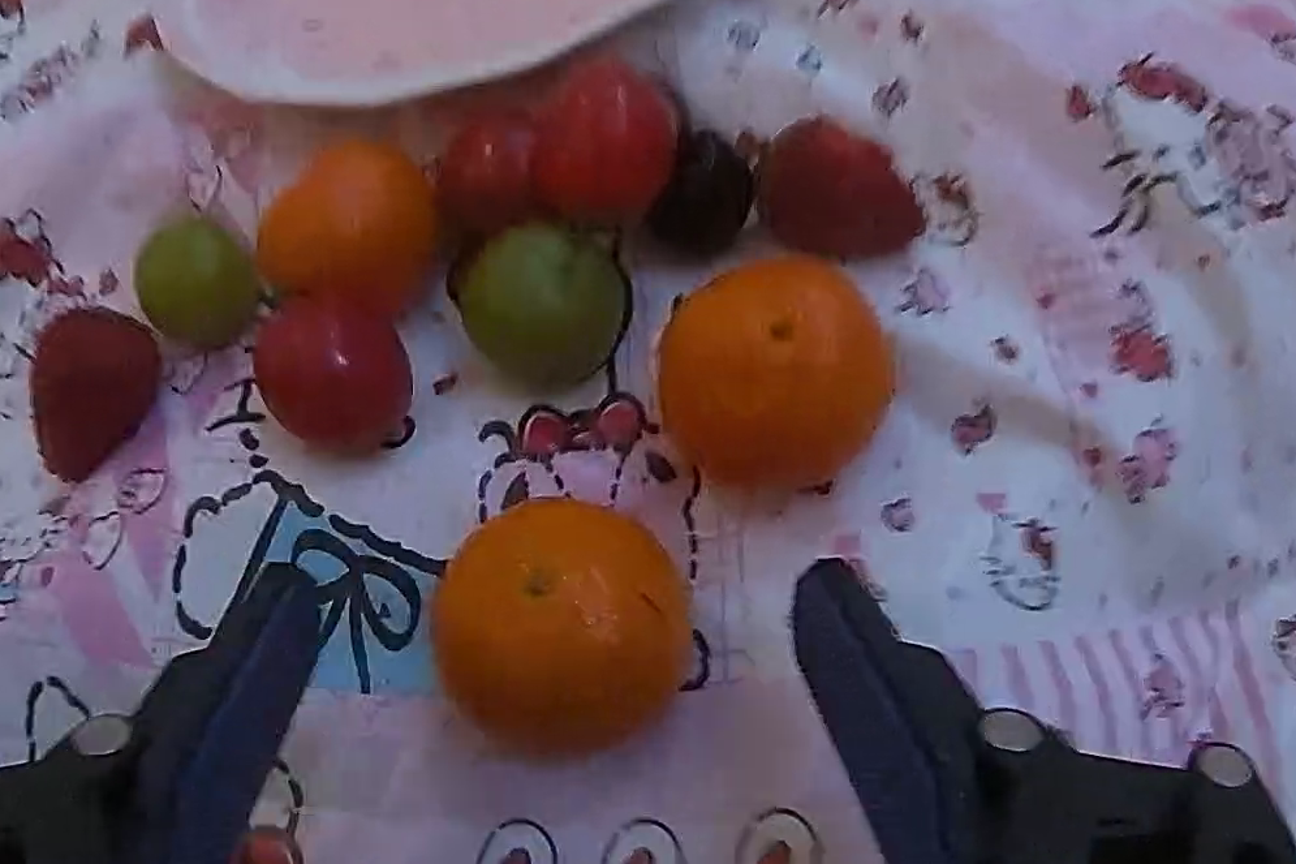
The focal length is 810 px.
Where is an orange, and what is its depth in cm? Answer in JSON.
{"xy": [563, 606], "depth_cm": 11.6}
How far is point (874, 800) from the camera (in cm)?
7.7
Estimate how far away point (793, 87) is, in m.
0.180
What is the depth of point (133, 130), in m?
0.211
